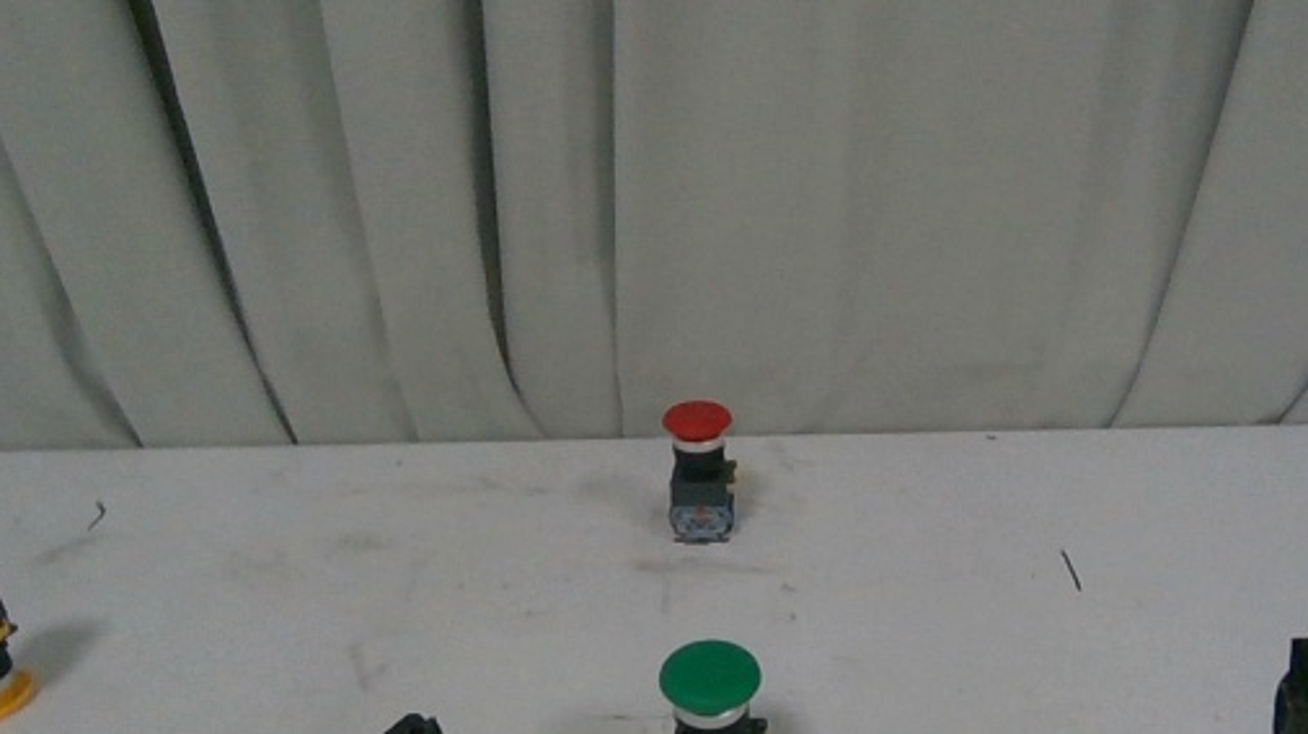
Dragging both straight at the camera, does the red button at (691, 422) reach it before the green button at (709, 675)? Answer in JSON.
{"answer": "no"}
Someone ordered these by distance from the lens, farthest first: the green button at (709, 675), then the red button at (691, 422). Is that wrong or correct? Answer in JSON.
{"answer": "wrong"}
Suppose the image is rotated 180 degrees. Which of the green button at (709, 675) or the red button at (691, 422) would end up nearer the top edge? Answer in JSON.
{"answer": "the green button"}
